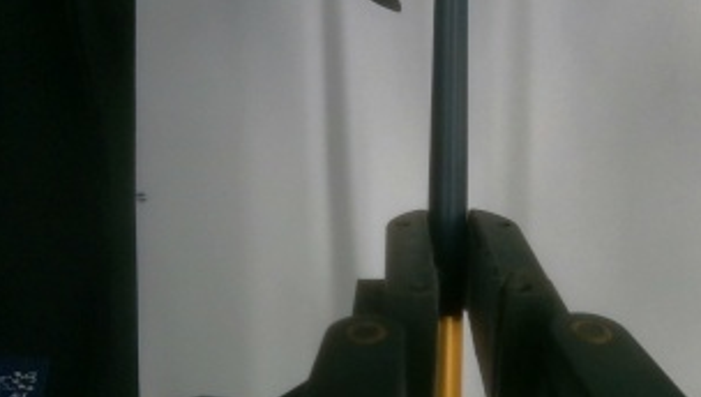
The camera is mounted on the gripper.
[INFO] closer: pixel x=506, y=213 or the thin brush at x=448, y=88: the thin brush at x=448, y=88
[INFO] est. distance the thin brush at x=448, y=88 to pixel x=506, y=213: 0.09 metres
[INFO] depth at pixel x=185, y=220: 0.17 metres
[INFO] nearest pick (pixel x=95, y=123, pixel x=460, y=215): pixel x=460, y=215
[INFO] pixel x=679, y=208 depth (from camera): 0.17 metres
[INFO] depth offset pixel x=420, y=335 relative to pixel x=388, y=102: -0.10 metres
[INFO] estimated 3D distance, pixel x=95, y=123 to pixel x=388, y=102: 0.11 metres
